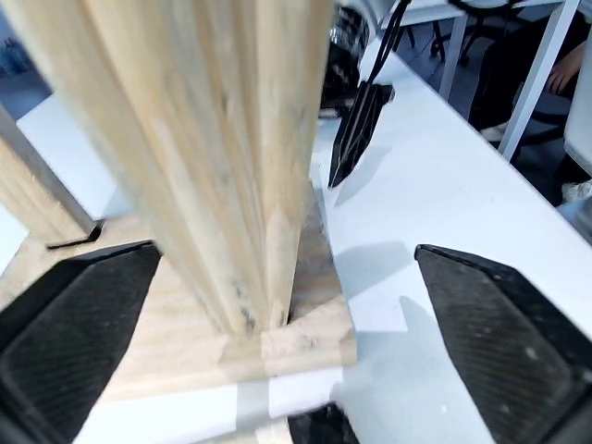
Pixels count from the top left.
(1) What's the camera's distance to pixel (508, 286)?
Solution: Somewhere near 6.0 cm.
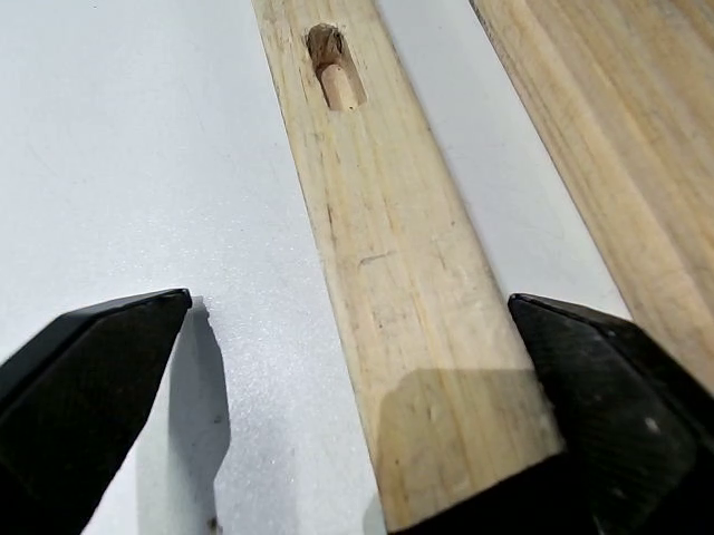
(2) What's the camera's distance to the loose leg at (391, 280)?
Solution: Somewhere near 7.4 cm.
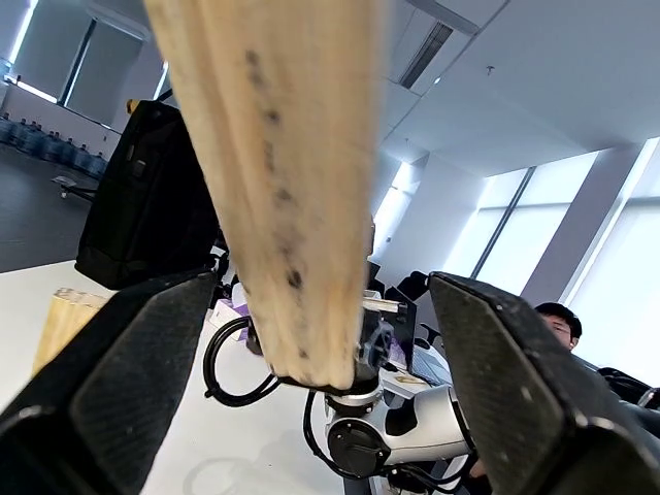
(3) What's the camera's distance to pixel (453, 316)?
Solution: Somewhere near 8.2 cm.
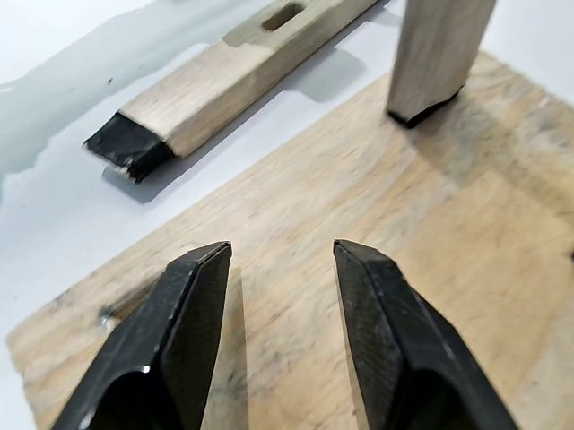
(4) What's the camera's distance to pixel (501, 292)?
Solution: Somewhere near 10.2 cm.
